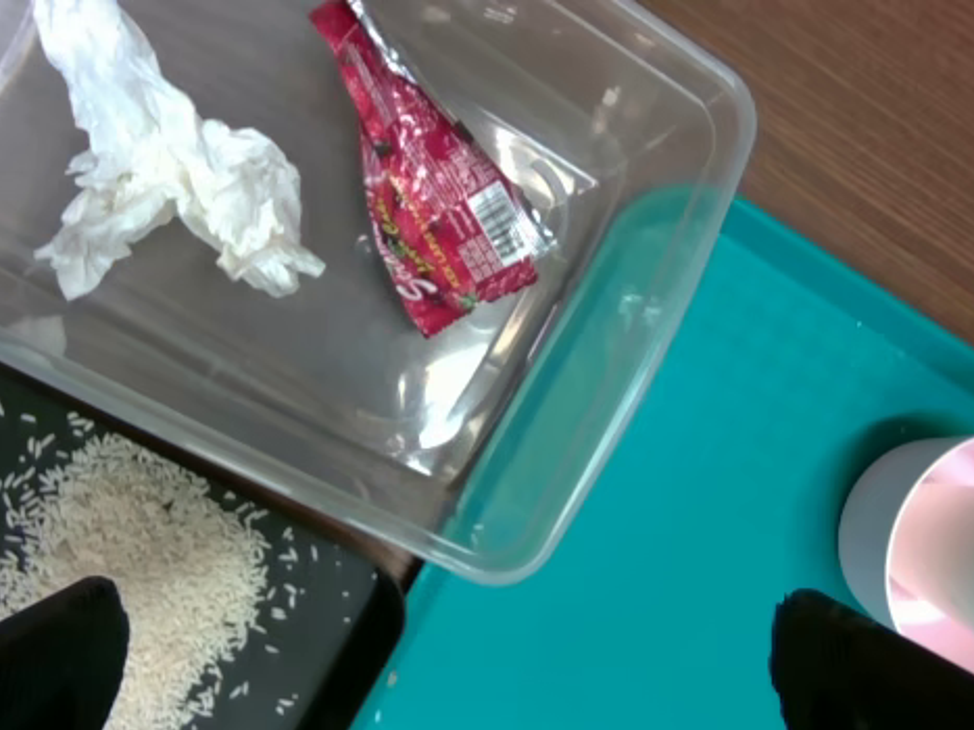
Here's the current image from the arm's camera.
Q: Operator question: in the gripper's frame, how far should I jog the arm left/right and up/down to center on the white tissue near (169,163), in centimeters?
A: The sideways and vertical offset from the gripper's axis to the white tissue near (169,163) is 9.9 cm left and 3.5 cm up.
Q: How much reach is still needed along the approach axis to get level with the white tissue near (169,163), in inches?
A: The white tissue near (169,163): 6.9 in.
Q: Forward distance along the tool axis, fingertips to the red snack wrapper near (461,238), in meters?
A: Something like 0.209 m.
